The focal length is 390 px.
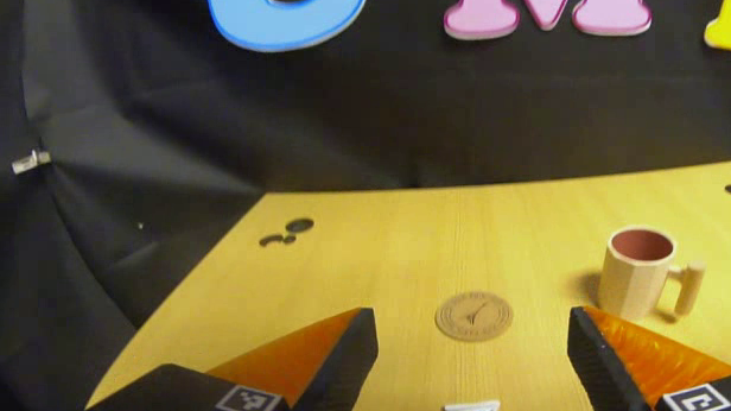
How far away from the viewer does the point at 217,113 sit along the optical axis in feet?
2.217

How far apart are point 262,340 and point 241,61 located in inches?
19.62

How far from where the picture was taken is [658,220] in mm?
497

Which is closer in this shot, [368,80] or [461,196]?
[368,80]

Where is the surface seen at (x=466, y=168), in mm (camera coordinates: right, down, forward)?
(190, -79, 692)

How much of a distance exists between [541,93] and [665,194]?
1.103 feet

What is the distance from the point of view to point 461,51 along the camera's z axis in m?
0.539

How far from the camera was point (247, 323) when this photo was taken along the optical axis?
0.475m

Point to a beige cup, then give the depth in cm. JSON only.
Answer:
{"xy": [640, 271], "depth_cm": 29.8}

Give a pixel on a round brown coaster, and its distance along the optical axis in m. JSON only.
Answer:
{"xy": [472, 315], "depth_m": 0.433}

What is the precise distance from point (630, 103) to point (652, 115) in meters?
0.061

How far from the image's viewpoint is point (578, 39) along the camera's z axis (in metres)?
0.482

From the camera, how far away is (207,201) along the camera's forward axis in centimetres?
78.3

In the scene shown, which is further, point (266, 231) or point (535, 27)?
point (266, 231)

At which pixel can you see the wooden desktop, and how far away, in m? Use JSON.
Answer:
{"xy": [427, 267], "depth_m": 0.538}

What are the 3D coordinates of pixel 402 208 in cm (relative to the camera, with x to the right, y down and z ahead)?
(6.9, 0.6, 70.5)

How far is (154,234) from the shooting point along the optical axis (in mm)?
761

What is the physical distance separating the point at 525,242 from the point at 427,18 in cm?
42.5

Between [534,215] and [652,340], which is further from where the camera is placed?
[534,215]

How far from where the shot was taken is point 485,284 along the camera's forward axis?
481 mm
